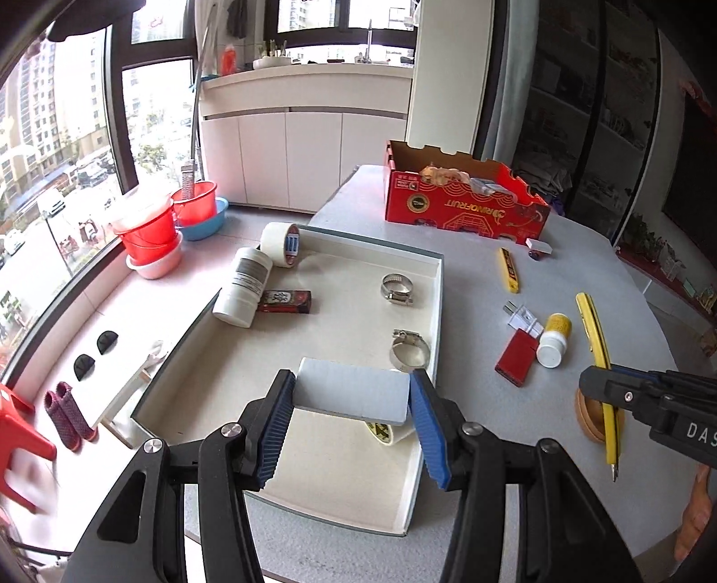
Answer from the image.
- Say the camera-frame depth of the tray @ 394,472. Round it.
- 7 inches
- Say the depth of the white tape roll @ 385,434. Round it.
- 7 inches
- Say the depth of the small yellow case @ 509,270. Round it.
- 14 inches
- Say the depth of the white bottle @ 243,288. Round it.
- 9 inches
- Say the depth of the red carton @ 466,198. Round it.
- 15 inches
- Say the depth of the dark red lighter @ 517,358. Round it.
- 9 inches
